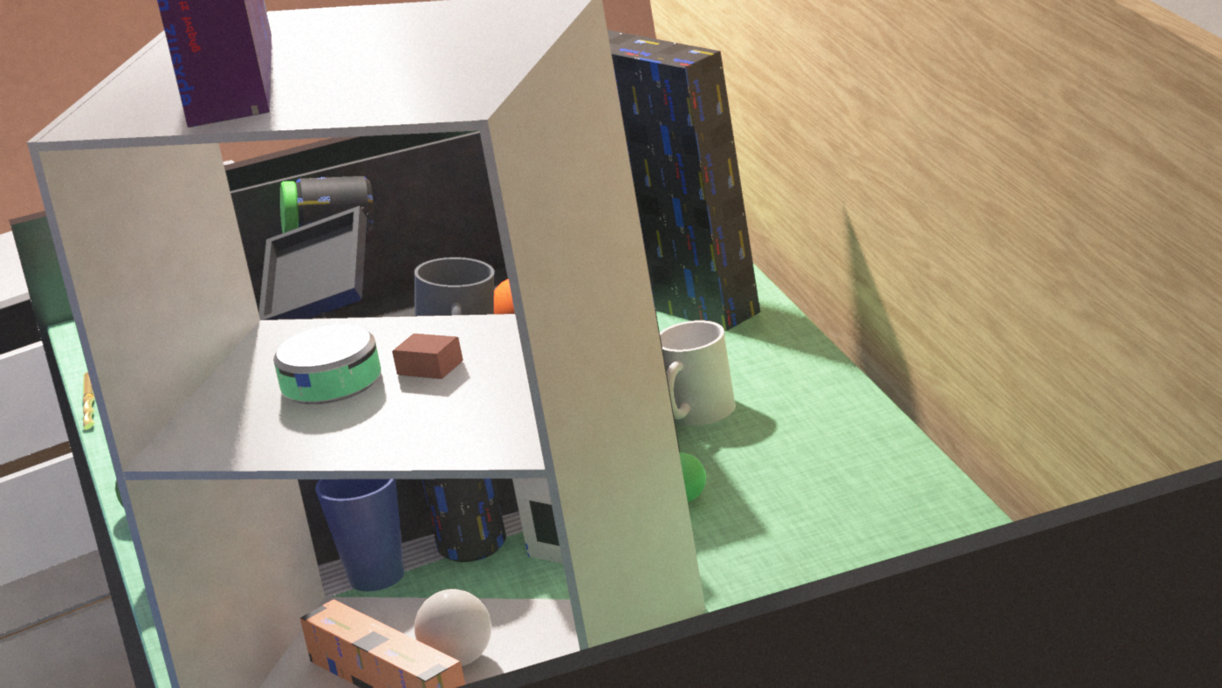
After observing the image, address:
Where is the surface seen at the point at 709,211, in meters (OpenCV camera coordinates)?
(0.103, -0.138, 2.913)

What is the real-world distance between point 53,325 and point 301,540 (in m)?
0.886

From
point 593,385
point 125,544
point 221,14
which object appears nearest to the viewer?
point 221,14

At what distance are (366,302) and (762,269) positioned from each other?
457 millimetres

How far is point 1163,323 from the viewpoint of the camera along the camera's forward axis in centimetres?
213.7

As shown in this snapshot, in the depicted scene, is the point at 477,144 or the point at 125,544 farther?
the point at 477,144

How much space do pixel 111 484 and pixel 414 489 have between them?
407 millimetres

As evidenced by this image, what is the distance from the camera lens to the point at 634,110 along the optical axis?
293.5 centimetres

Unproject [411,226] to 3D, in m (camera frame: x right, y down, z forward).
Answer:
(-0.227, -0.134, 3.175)

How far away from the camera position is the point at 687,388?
276.0 cm

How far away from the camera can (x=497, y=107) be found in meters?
1.996

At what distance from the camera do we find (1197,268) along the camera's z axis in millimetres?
2049

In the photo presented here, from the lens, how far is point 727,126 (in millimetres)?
2906

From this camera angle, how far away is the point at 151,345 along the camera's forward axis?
226.0 cm

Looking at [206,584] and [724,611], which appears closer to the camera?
[724,611]

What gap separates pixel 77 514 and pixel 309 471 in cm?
164.1

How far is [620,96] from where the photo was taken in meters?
2.943
